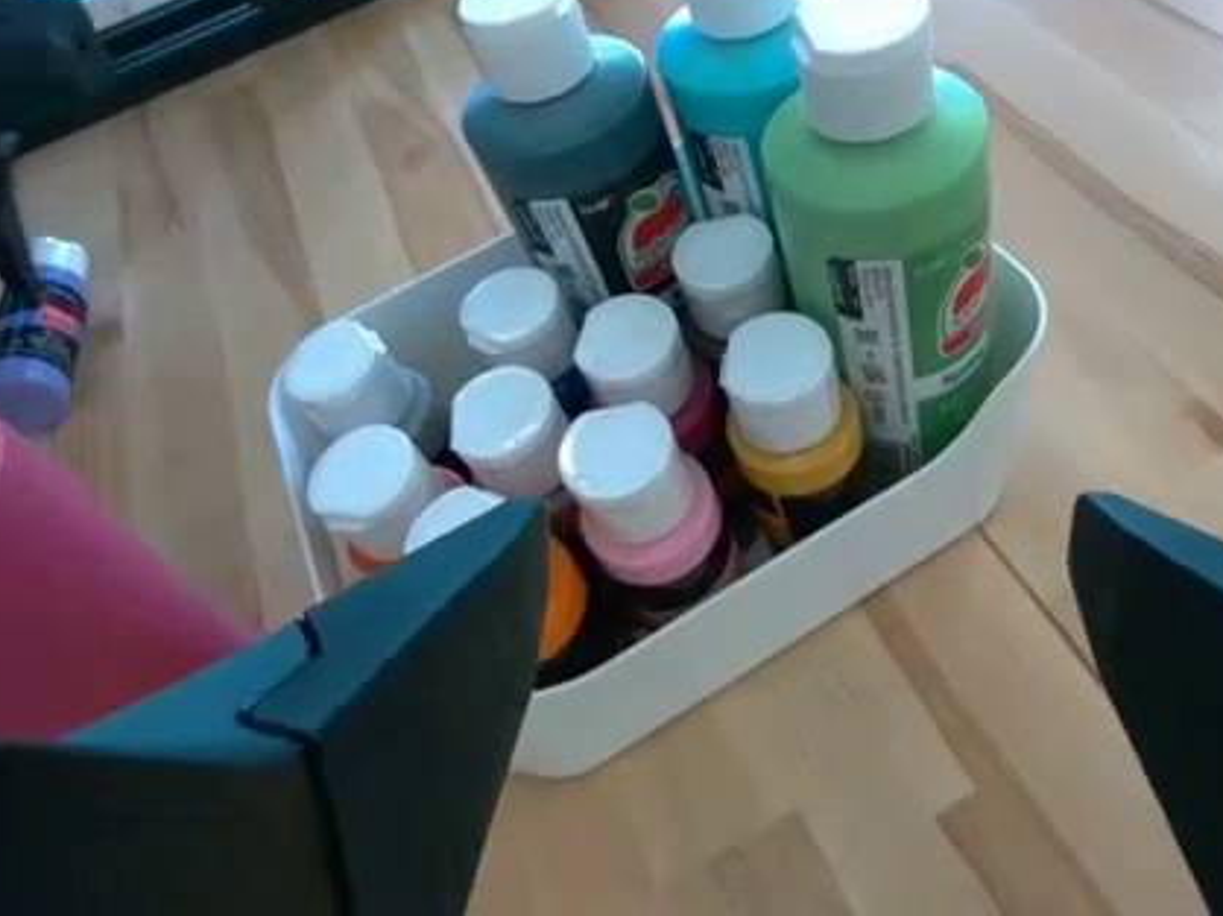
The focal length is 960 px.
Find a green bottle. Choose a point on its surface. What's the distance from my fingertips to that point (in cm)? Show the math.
Where the fingertips would meet: pixel (838, 544), depth ≈ 10.9 cm
Green bottle: pixel (876, 141), depth ≈ 19.5 cm
Ahead = object depth - fingertip depth = 19.5 - 10.9 = 8.6 cm
Right of the fingertips ≈ 1.6 cm
Down from the fingertips ≈ -6.7 cm
Straight-line distance = sqrt(ahead^2 + right^2 + down^2) = sqrt(8.6^2 + 1.6^2 + (-6.7)^2) = 11.0 cm
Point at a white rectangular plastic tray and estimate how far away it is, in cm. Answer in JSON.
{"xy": [595, 712], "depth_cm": 24.7}
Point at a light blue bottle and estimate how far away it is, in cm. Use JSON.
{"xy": [727, 42], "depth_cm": 23.0}
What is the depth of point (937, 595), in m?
0.29
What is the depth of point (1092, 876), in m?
0.23
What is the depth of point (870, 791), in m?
0.26
